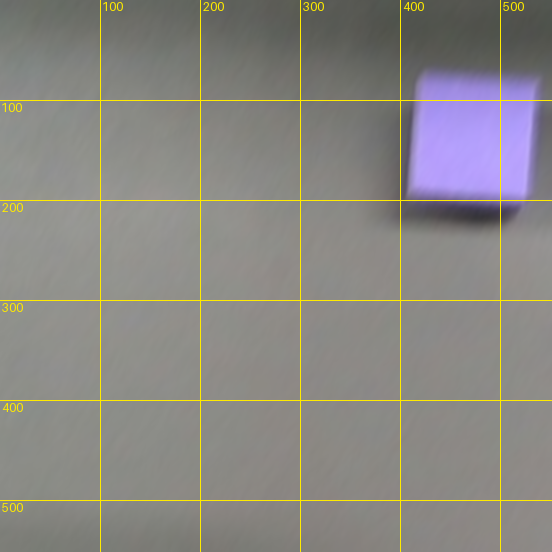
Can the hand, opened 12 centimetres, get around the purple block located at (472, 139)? yep
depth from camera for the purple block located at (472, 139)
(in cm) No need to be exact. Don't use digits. forty-seven centimetres
